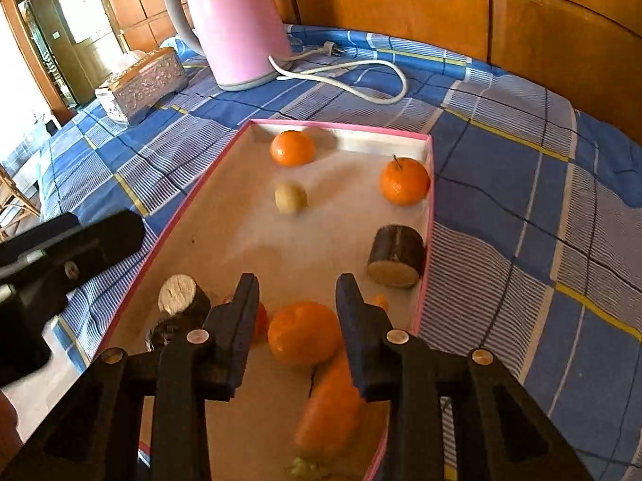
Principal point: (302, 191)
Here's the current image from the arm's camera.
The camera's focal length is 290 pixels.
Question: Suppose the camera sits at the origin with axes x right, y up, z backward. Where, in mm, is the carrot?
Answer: 17, -102, -118

